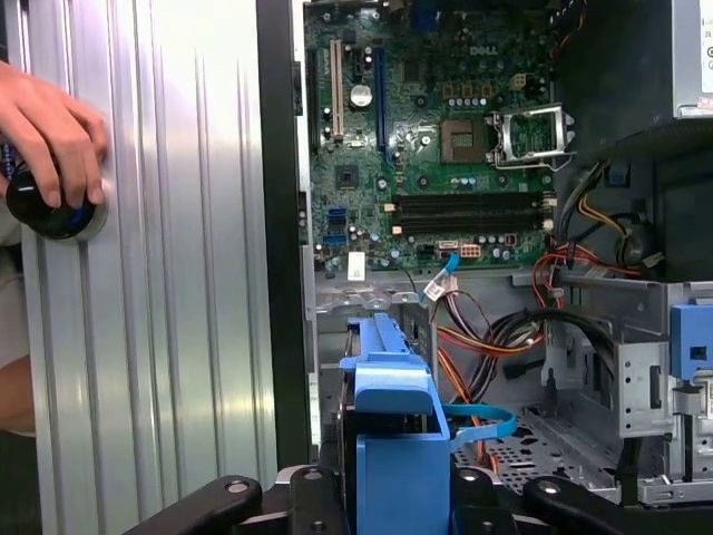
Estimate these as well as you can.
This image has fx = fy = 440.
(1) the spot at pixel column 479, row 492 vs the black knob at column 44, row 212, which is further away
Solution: the black knob at column 44, row 212
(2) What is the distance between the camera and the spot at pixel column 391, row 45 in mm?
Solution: ~407 millimetres
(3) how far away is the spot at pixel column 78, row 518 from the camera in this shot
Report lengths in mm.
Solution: ~429 millimetres
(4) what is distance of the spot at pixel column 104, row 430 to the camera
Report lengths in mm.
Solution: ~427 millimetres
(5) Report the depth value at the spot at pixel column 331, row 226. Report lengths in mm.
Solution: ~409 millimetres
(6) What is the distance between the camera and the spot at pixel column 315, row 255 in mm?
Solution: ~405 millimetres
